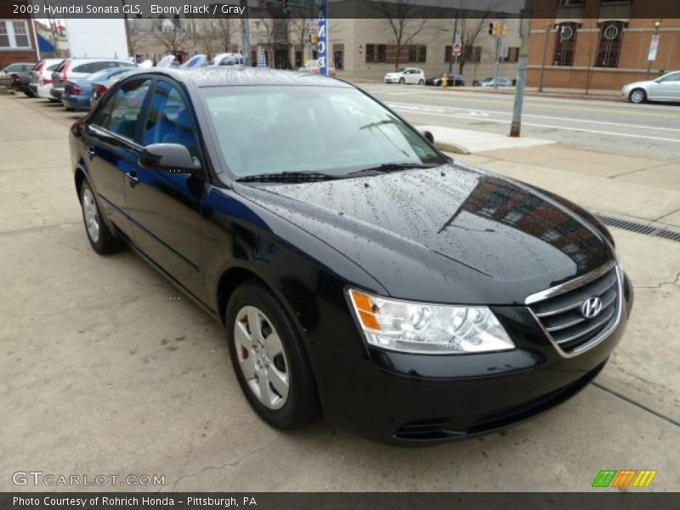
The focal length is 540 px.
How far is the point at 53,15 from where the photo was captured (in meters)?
51.3

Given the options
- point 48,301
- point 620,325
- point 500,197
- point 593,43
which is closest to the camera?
point 620,325

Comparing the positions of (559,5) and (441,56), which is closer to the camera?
(559,5)

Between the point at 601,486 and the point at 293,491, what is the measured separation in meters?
1.26

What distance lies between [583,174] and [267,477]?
711 cm

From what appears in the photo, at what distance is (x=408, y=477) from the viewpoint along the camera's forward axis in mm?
2275

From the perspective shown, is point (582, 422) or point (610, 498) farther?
point (582, 422)

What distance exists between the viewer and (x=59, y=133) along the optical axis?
12789mm

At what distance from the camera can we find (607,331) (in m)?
2.31

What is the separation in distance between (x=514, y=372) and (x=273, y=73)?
2628 millimetres

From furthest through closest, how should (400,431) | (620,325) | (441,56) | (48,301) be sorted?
1. (441,56)
2. (48,301)
3. (620,325)
4. (400,431)

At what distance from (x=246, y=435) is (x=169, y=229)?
1325mm

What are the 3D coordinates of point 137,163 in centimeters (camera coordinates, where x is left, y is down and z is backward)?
(132, -59, -354)

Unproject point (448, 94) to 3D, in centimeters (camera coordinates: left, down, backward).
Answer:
(-545, -805, -2733)

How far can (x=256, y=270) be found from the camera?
2.37 m

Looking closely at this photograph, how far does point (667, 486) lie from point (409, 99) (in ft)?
76.0

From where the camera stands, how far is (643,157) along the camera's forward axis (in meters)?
9.84

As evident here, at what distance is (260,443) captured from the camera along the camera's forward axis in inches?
97.6

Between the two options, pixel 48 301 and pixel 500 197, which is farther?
pixel 48 301

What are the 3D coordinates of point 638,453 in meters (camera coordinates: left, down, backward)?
(-1.33, 0.88, -2.42)

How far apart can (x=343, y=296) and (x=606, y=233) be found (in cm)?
165

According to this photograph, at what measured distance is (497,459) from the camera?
7.78ft

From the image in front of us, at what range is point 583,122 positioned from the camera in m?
15.4
